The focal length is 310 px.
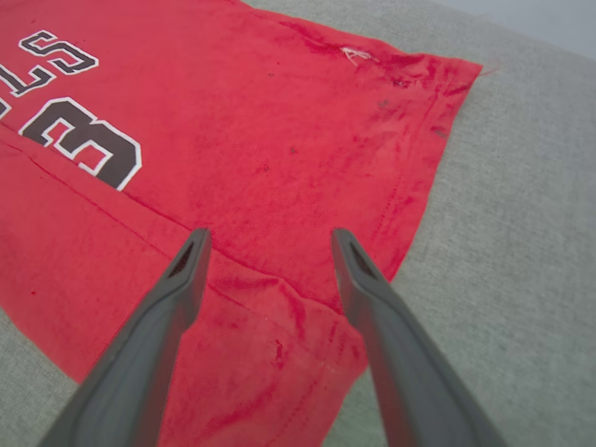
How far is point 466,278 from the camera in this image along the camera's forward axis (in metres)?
0.15

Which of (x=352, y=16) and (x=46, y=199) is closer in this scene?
(x=46, y=199)

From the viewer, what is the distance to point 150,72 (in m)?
0.19

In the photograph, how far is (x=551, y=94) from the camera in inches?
8.73

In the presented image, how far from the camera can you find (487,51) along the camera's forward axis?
0.24 m

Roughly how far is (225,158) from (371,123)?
0.09 meters

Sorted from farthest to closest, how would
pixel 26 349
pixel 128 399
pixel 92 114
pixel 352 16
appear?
pixel 352 16 > pixel 92 114 > pixel 26 349 > pixel 128 399

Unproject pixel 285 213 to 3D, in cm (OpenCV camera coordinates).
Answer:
(-0.7, -0.6, 15.6)

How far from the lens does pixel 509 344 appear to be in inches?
5.75

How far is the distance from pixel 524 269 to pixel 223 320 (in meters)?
0.15

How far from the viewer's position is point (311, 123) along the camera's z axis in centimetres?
18.2

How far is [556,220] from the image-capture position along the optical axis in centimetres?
17.5

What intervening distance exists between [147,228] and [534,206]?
207 mm

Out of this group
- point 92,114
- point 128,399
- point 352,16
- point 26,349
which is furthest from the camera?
point 352,16

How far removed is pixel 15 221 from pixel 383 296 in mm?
179

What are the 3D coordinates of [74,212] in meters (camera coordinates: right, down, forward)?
(-0.116, -0.006, 0.145)

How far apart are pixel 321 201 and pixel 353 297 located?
0.08m

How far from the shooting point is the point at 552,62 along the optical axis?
24.4 cm

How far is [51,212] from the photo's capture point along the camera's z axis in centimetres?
14.4

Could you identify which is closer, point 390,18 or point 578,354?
point 578,354

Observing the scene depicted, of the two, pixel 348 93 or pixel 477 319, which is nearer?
pixel 477 319

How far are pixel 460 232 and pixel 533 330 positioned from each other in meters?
0.06

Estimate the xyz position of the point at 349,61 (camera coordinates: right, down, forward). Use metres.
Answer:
(0.034, -0.108, 0.203)
